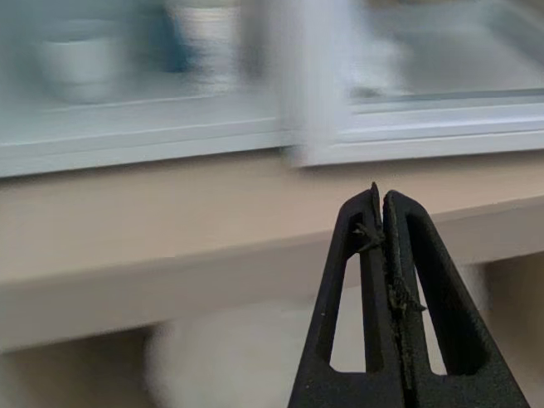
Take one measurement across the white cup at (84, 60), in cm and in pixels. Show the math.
Actual size ≈ 9.2 cm
Edge pixels: (84, 19), (84, 102)
Size in pixels = 102 - 19 = 83 px
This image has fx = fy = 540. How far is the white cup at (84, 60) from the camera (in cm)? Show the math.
Distance = focal length * actual size / size in pixels = 540 * 9.2 / 83 = 59.9 cm
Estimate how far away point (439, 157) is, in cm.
62.6
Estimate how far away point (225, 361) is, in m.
0.789
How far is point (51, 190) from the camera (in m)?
0.569
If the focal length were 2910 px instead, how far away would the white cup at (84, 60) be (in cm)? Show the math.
Distance = focal length * actual size / size in pixels = 2910 * 9.2 / 83 = 322.6 cm
